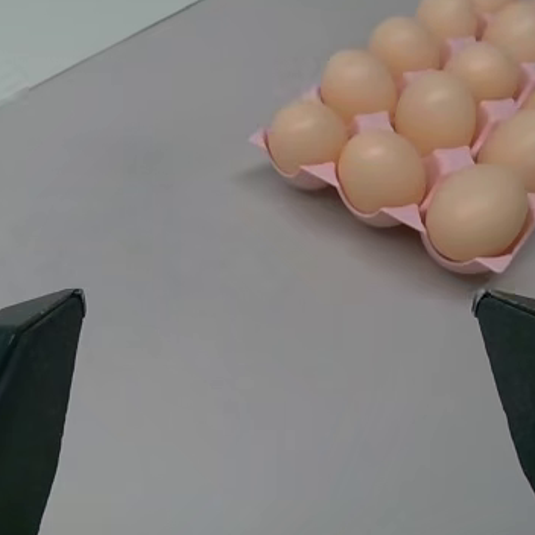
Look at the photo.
### how wide the smooth orange-tan egg seen at (380, 167) is? Roughly is fine. Say it as you would aloud.
Four centimetres.

### From the smooth orange-tan egg seen at (380, 167), how far is the pale pink egg carton seen at (444, 161)? Roughly is fine. Say it as you would aloud.
Four centimetres.

